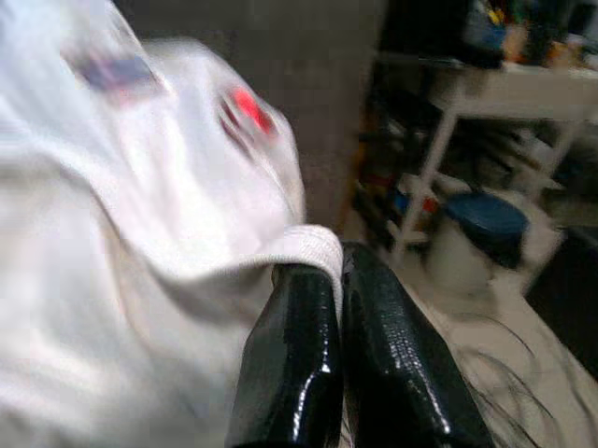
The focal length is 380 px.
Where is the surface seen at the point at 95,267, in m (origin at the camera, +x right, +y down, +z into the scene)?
(-0.065, 0.015, 0.120)

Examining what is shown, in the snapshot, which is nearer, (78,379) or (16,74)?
(78,379)

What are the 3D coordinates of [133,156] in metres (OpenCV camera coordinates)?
(-0.071, -0.028, 0.162)

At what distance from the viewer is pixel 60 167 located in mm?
144

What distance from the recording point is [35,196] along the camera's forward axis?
0.440 ft

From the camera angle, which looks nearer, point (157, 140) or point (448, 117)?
point (157, 140)

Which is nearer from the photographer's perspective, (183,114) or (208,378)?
(208,378)

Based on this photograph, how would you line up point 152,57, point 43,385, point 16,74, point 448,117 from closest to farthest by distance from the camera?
point 43,385 < point 16,74 < point 152,57 < point 448,117

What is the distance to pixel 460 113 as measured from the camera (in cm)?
104.1

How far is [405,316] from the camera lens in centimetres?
6.6

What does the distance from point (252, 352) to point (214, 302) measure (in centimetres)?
5.5

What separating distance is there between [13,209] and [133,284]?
0.054 meters

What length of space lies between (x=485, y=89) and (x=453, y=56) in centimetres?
14.4

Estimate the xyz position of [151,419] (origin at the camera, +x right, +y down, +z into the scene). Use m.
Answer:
(-0.041, 0.056, 0.105)

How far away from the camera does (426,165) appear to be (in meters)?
1.138

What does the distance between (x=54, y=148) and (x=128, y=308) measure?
81 mm

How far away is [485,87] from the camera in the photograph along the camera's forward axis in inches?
39.84

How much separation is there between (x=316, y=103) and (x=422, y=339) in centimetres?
41.5

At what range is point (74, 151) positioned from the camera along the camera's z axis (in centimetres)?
15.2

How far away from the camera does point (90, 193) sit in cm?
13.9

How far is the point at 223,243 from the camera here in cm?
13.5

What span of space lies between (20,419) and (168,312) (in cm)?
4.7

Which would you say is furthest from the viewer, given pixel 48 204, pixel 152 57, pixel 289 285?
pixel 152 57
